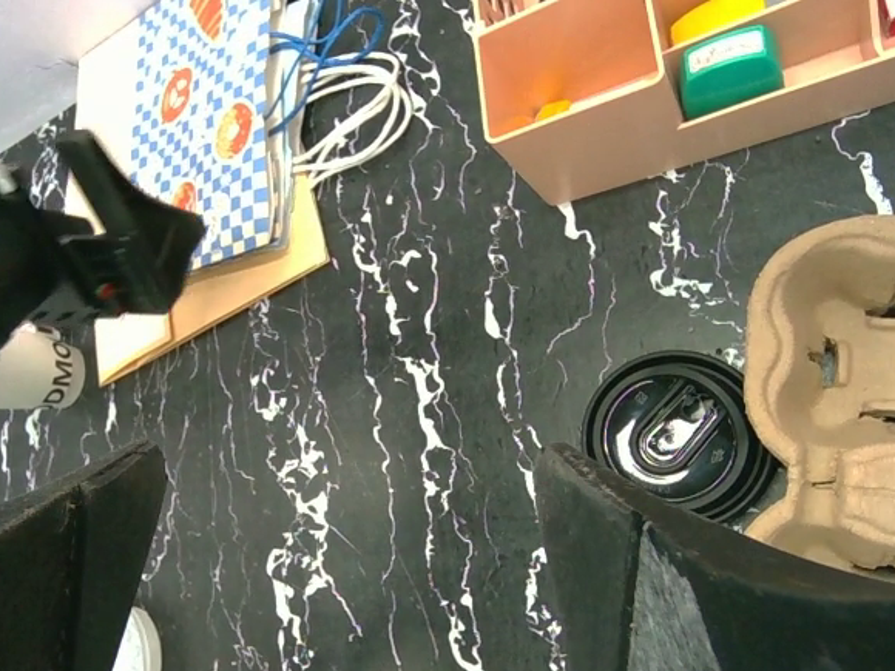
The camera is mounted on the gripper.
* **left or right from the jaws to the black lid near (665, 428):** right
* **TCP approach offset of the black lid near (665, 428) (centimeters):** 10.5
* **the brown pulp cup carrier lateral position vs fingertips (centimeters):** right by 23.0
